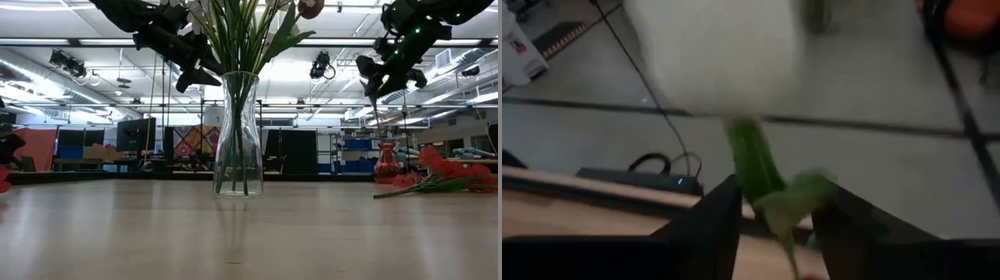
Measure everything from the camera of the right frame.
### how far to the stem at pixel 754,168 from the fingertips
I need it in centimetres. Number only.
2.9

